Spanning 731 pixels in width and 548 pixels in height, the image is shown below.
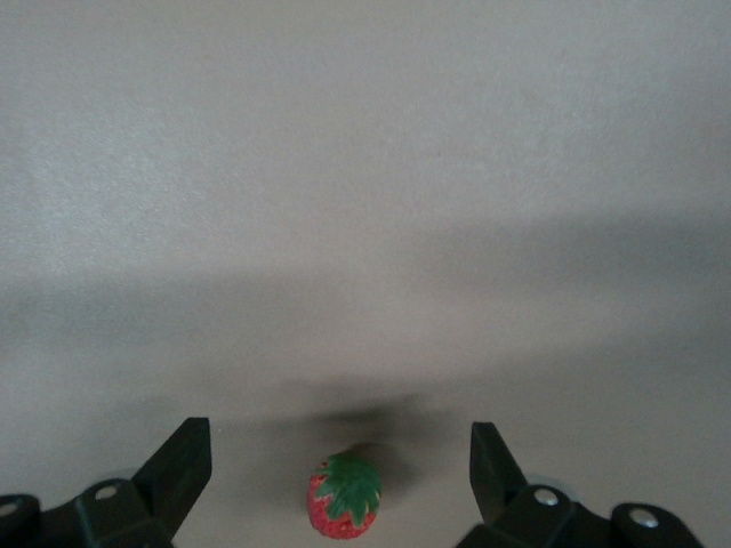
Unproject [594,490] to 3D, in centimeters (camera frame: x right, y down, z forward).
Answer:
(10.1, 9.5, 19.7)

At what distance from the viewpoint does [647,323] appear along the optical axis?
0.188m

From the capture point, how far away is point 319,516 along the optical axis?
0.172 m

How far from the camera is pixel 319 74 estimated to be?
174mm

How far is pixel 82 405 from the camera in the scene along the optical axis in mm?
190

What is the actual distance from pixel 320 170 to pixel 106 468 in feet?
0.528

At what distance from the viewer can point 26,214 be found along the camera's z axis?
0.180 meters

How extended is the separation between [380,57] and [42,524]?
0.180m

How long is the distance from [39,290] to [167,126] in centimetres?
8.8

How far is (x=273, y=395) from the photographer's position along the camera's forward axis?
191mm

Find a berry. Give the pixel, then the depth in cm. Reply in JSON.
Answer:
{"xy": [344, 497], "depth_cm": 17.2}

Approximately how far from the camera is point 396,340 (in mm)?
188

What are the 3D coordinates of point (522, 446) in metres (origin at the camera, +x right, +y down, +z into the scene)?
(0.068, 0.074, 0.194)

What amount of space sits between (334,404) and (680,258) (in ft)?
0.522

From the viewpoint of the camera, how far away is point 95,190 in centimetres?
17.9
